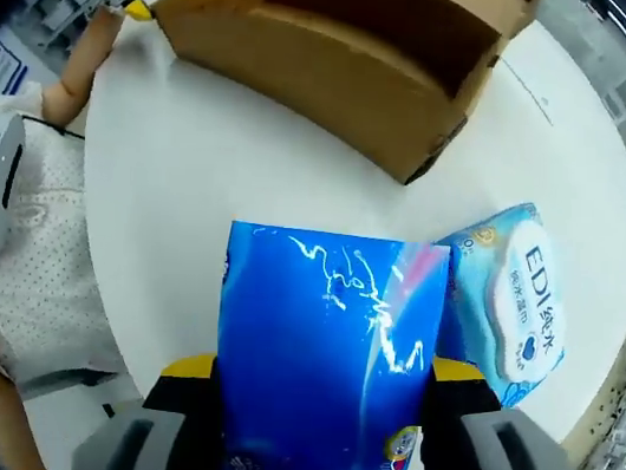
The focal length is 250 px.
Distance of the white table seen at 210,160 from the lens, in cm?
18.0 centimetres.
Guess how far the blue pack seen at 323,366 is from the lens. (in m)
0.069 metres.
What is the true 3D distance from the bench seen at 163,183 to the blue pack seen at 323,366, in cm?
18.6 centimetres.
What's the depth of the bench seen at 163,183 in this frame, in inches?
6.9 inches.
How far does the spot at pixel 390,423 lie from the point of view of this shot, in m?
0.065 metres.
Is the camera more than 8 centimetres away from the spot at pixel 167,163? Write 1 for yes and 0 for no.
1
